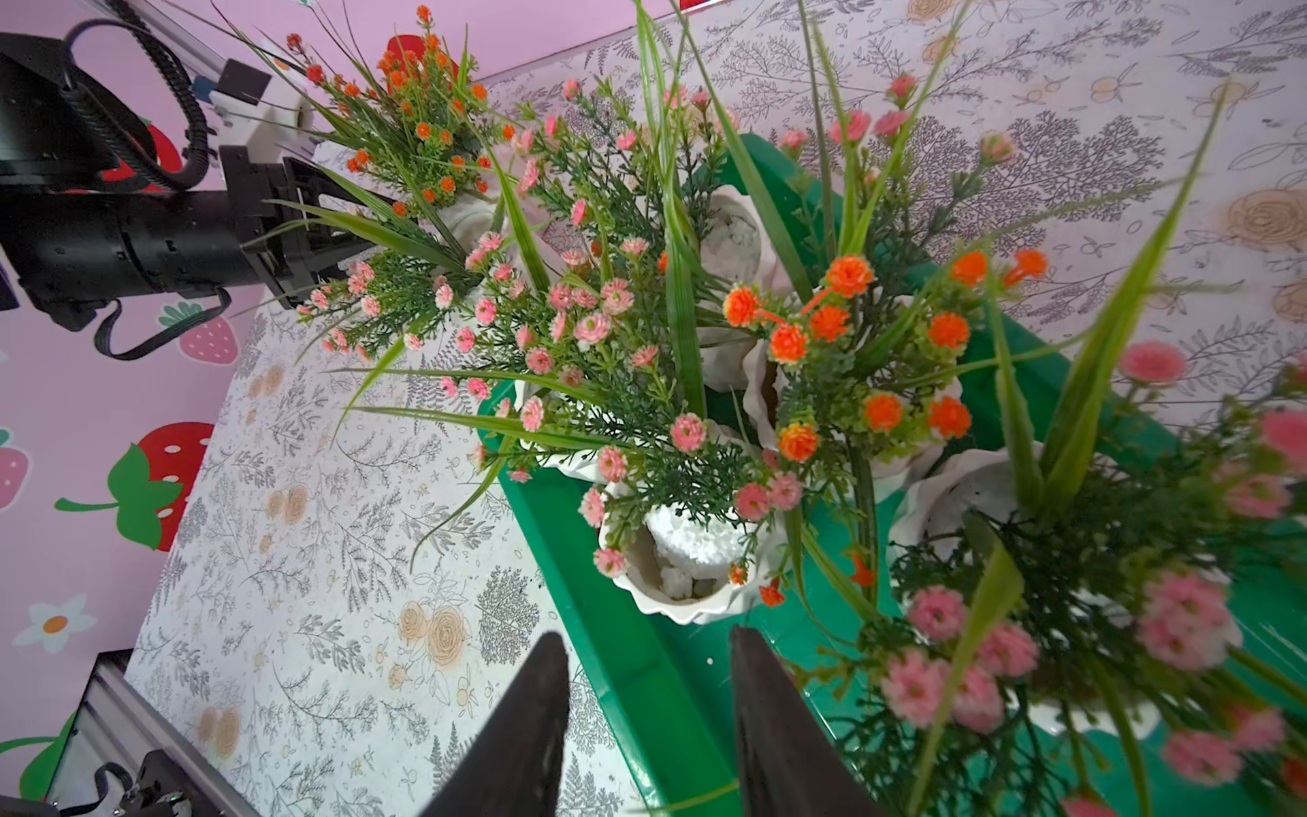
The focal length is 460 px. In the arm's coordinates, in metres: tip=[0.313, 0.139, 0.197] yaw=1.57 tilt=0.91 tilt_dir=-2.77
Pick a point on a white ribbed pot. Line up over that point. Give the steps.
White ribbed pot: at (719, 600)
Going straight down, the gripper lands at: (790, 616)
Gap right in the image ≈ -0.016 m
Gap up in the image ≈ 0.009 m
Image right, in the arm's axes = (cos(yaw), sin(yaw)) = (cos(1.57), sin(1.57)) = (0.001, 1.000)
Image up, in the arm's axes = (-sin(yaw), cos(yaw)) = (-1.000, 0.001)
Move = gap right × image right + gap up × image up = -0.016 × (0.001, 1.000) + 0.009 × (-1.000, 0.001) = (-0.009, -0.016) m
Target = tip + move = (0.313, 0.139) + (-0.009, -0.016) = (0.304, 0.123) m
Length of the move = √((-0.009)² + (-0.016)²) = 0.018 m
Lined up to begin with (within 0.02 m)? 0.018 < 0.02, so yes
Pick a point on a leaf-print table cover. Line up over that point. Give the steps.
Leaf-print table cover: at (329, 668)
Going straight down, the gripper lands at: (790, 616)
Gap right in the image ≈ -0.401 m
Gap up in the image ≈ -0.052 m
Image right, in the arm's axes = (cos(yaw), sin(yaw)) = (cos(1.57), sin(1.57)) = (0.001, 1.000)
Image up, in the arm's axes = (-sin(yaw), cos(yaw)) = (-1.000, 0.001)
Move = gap right × image right + gap up × image up = -0.401 × (0.001, 1.000) + (-0.052) × (-1.000, 0.001) = (0.052, -0.401) m
Target = tip + move = (0.313, 0.139) + (0.052, -0.401) = (0.365, -0.262) m
Length of the move = √(0.052² + (-0.401)²) = 0.404 m
Lined up to begin with (within 0.02 m)? 0.404 ≥ 0.02, so no
